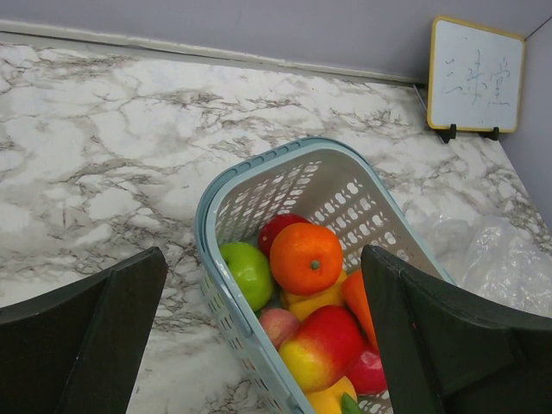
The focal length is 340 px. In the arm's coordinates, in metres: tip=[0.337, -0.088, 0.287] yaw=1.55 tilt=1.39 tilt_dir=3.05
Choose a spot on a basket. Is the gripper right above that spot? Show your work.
Basket: at (316, 178)
Going straight down, the gripper lands at: (185, 340)
Offset right in the picture ≈ 0.107 m
Offset up in the picture ≈ 0.154 m
Picture right, in the arm's axes = (cos(yaw), sin(yaw)) = (cos(1.55), sin(1.55)) = (0.021, 1.000)
Picture up, in the arm's axes = (-sin(yaw), cos(yaw)) = (-1.000, 0.021)
Move = offset right × picture right + offset up × picture up = 0.107 × (0.021, 1.000) + 0.154 × (-1.000, 0.021) = (-0.152, 0.110) m
New position = tip + move = (0.337, -0.088) + (-0.152, 0.110) = (0.185, 0.022) m
Distance to move = √((-0.152)² + 0.110²) = 0.188 m
Lined up (within 0.02 m)? 0.188 ≥ 0.02, so no
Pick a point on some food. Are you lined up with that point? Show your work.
Food: at (305, 252)
Going straight down, the gripper lands at: (185, 340)
Offset right in the picture ≈ 0.090 m
Offset up in the picture ≈ 0.067 m
Picture right, in the arm's axes = (cos(yaw), sin(yaw)) = (cos(1.55), sin(1.55)) = (0.021, 1.000)
Picture up, in the arm's axes = (-sin(yaw), cos(yaw)) = (-1.000, 0.021)
Move = offset right × picture right + offset up × picture up = 0.090 × (0.021, 1.000) + 0.067 × (-1.000, 0.021) = (-0.065, 0.091) m
New position = tip + move = (0.337, -0.088) + (-0.065, 0.091) = (0.272, 0.003) m
Distance to move = √((-0.065)² + 0.091²) = 0.112 m
Lined up (within 0.02 m)? 0.112 ≥ 0.02, so no
